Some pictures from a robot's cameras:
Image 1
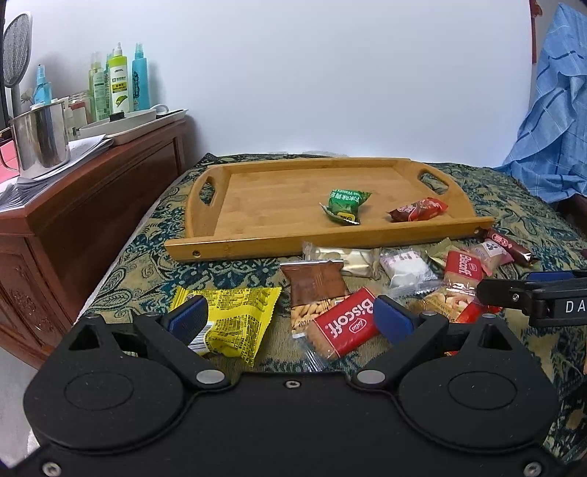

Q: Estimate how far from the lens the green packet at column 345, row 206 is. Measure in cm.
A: 28.9 centimeters
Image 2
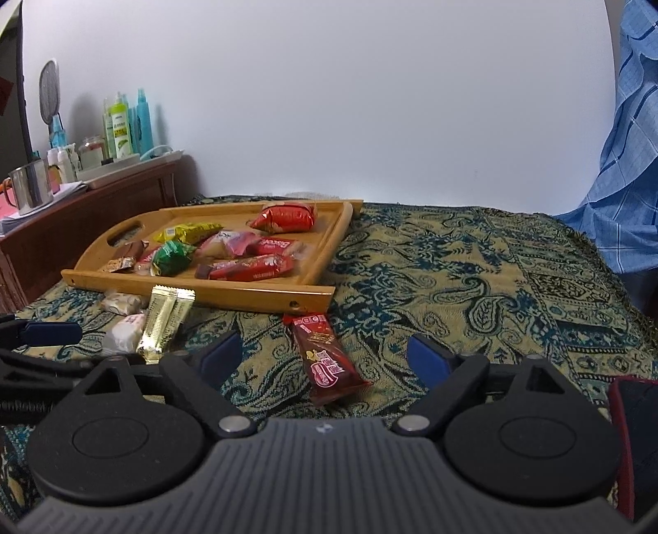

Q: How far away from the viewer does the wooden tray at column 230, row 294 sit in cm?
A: 24.2 centimeters
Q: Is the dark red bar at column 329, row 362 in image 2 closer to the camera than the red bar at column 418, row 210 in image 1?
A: yep
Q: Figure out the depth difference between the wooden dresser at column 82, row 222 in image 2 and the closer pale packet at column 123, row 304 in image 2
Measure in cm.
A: 18.8 centimeters
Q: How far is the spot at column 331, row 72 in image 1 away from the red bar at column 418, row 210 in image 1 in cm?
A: 45.2 centimeters
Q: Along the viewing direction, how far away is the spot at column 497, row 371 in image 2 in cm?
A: 7.7 centimeters
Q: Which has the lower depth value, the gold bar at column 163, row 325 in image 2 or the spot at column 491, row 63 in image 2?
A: the gold bar at column 163, row 325 in image 2
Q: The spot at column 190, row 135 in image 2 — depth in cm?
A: 68.7 centimeters
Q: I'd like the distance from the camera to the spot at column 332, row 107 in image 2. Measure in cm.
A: 56.6 centimeters
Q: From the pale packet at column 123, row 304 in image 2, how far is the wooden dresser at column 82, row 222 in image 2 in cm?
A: 33.9 centimeters
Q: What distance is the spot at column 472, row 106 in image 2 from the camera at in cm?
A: 48.2 centimeters
